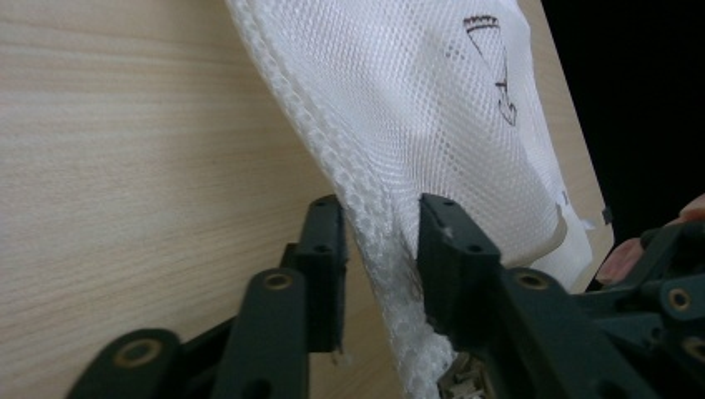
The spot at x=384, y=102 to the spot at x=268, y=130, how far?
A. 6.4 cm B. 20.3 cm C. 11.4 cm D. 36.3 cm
A
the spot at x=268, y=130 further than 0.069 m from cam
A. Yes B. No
A
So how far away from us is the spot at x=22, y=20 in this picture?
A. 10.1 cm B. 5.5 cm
A
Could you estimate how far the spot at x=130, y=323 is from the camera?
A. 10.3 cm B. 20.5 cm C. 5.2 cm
A
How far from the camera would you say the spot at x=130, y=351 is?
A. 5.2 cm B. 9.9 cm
A
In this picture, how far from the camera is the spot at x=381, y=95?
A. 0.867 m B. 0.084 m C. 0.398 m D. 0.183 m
D
